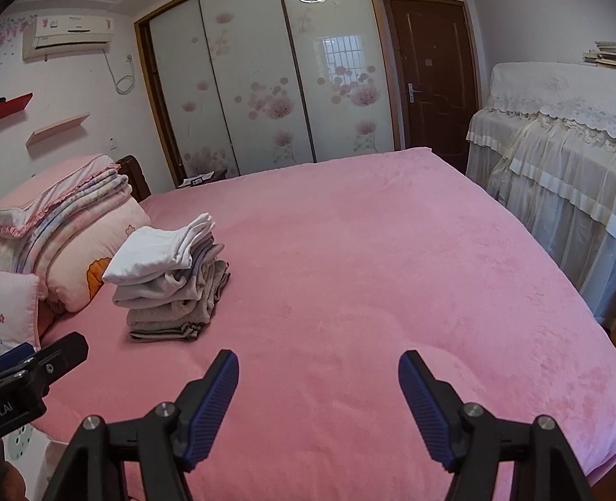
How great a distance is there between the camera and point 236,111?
2177 millimetres

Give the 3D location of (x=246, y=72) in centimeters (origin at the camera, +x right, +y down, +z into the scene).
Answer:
(-52.9, -152.6, 197.9)

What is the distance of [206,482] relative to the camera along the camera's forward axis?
0.277 meters

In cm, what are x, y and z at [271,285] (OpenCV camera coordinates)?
(-8.8, 8.4, 66.4)

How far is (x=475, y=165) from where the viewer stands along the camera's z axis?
5.712ft

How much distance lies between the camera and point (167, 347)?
53.8cm

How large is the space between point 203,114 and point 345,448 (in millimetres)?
2638

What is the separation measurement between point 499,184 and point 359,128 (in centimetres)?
124.4

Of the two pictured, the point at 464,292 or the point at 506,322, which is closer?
the point at 506,322

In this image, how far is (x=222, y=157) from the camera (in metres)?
2.422

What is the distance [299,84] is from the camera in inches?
78.94

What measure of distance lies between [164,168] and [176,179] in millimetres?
194

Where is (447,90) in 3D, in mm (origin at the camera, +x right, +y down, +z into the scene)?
(1444, -1760, 2329)

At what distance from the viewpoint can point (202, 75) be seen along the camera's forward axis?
6.562 feet

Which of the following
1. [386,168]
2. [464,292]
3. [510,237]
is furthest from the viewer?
[386,168]

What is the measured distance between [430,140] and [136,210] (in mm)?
2809

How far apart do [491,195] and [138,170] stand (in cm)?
249.1

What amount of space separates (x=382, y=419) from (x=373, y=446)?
0.044 m

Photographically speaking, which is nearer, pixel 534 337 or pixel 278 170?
pixel 534 337

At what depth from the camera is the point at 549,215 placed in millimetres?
957

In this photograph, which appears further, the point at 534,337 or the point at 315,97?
the point at 315,97

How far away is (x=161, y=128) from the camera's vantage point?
88.35 inches

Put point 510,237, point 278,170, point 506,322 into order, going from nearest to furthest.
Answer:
point 506,322 < point 510,237 < point 278,170
